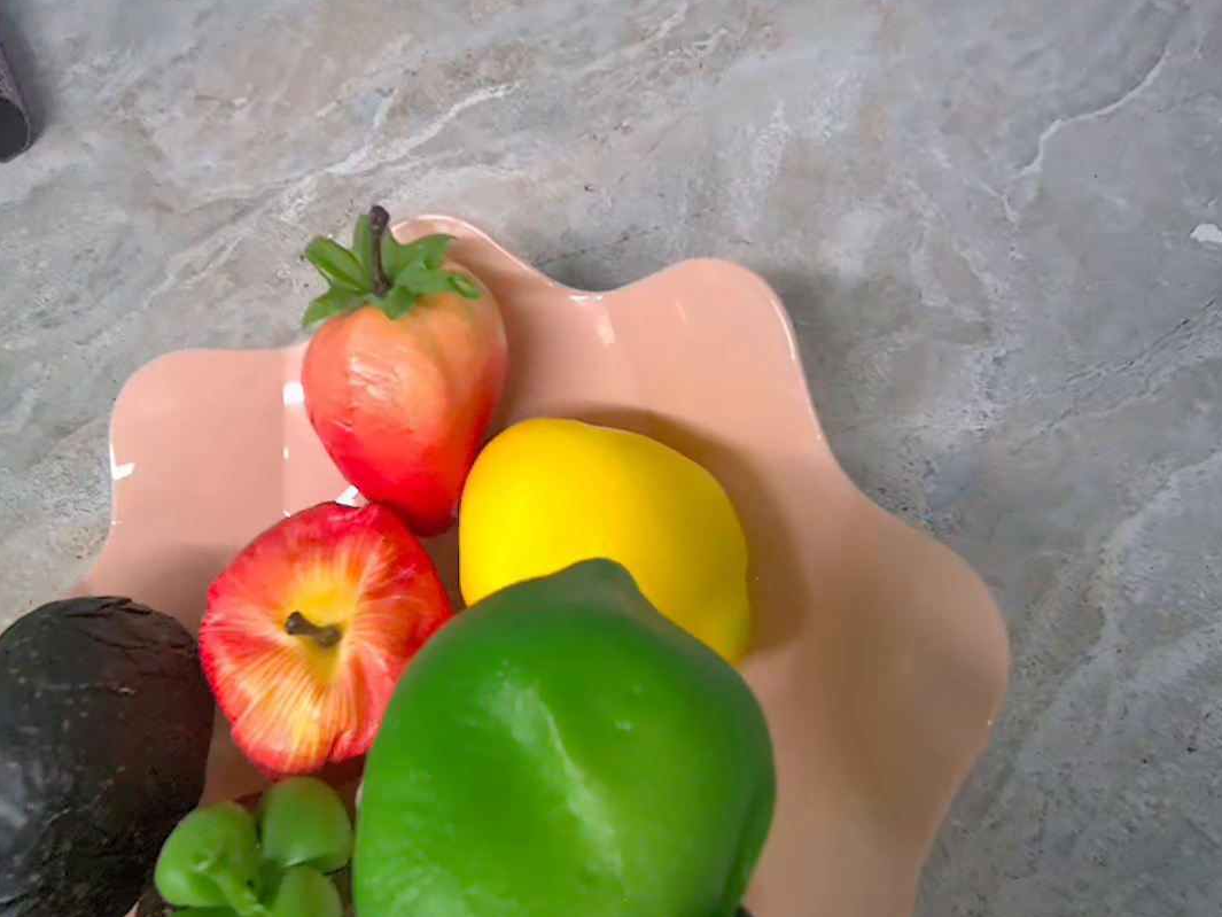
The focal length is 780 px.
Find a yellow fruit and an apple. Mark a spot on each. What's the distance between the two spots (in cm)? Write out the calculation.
Yellow fruit: at (575, 491), depth ~ 17.8 cm
Apple: at (331, 600), depth ~ 18.8 cm
Difference across the image ~ 6.4 cm
Depth difference = 18.8 - 17.8 = 1.0 cm
Straight-line distance = sqrt(difference across the image**2 + depth difference**2) = sqrt(6.4**2 + 1.0**2) = 6.5 cm
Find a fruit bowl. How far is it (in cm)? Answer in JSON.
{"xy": [873, 668], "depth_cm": 17.2}
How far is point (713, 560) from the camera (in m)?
0.175
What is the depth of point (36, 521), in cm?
31.5
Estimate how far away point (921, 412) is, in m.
0.243
